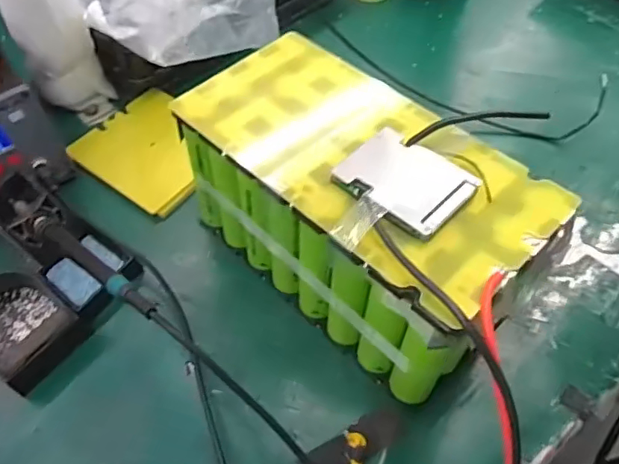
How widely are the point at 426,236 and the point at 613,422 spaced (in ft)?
3.109

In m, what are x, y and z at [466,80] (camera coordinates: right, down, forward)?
(0.186, -0.180, 0.664)

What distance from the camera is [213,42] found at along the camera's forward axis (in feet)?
1.824

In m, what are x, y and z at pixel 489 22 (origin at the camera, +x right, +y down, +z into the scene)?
(0.234, -0.274, 0.734)

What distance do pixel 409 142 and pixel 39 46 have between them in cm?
40.6

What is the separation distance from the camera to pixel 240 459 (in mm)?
407

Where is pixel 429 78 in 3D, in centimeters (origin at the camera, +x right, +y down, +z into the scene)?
(14.2, -18.3, 66.3)

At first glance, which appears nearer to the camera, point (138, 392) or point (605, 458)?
point (138, 392)

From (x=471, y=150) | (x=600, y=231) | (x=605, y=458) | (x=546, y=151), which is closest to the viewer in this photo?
(x=471, y=150)

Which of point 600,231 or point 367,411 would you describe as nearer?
point 367,411

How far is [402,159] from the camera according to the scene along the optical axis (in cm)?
37.1

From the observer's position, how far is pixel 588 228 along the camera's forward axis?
530 millimetres

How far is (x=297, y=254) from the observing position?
0.411 meters

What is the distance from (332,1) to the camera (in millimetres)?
742

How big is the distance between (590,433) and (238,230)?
0.956m

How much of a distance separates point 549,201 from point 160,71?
16.82 inches

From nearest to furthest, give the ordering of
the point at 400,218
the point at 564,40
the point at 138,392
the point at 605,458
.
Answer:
1. the point at 400,218
2. the point at 138,392
3. the point at 564,40
4. the point at 605,458

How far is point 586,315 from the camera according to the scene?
0.473 meters

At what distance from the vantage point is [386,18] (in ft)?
2.395

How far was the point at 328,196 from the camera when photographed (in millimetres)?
366

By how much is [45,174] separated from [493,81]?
0.514m

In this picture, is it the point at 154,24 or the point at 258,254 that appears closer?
the point at 258,254

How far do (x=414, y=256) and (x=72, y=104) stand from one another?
17.95 inches
